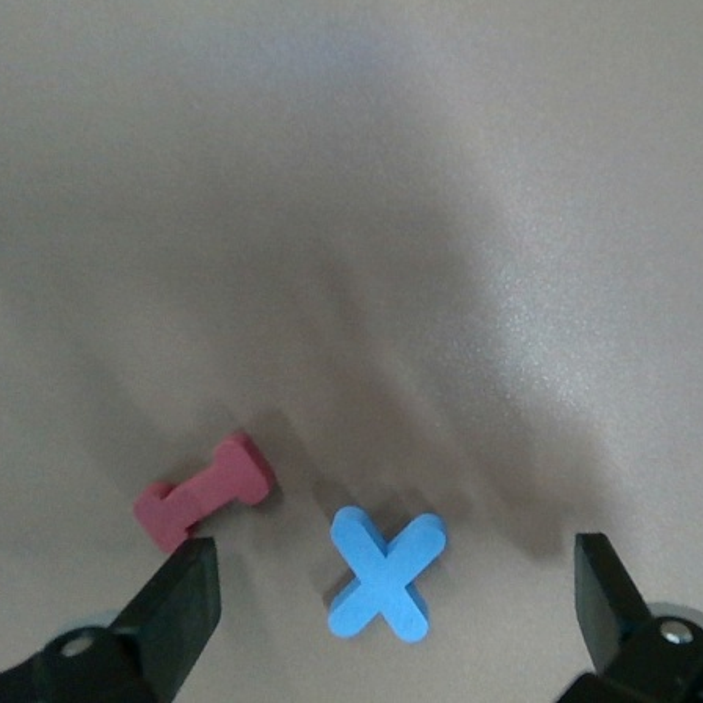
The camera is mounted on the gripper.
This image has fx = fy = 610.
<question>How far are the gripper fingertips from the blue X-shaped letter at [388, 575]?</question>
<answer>0.013 meters</answer>
